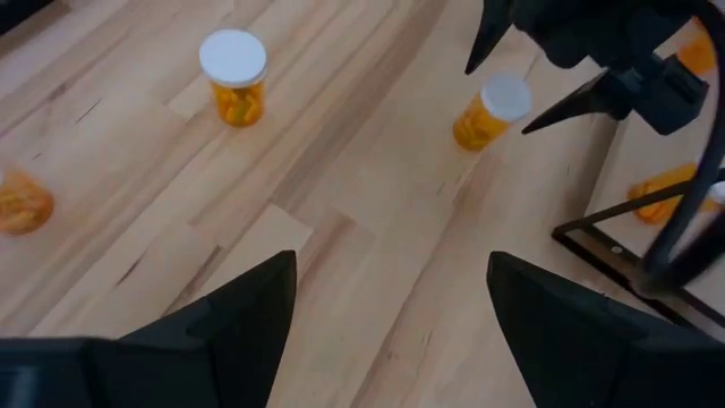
How much lateral travel brings the tool tip in line with the white cap at (232, 54)?
1: left by 104 mm
2: right by 104 mm
1
i need the depth for the white cap at (232, 54)
1: 258 mm
2: 411 mm
1
Does the hand have to go higher or lower in its camera image to point at the white cap at (232, 54)?
1: up
2: down
1
